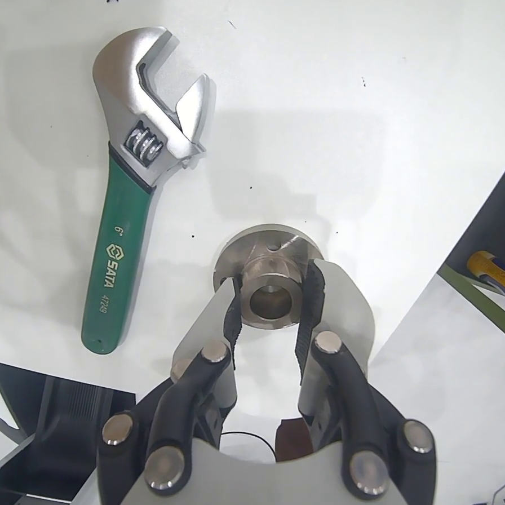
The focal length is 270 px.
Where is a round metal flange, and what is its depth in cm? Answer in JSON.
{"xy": [270, 258], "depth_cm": 12.1}
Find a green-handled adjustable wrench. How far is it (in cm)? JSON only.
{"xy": [152, 140], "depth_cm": 9.7}
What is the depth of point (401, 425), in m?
0.068
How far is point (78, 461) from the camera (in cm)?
57.6
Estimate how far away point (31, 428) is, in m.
0.611
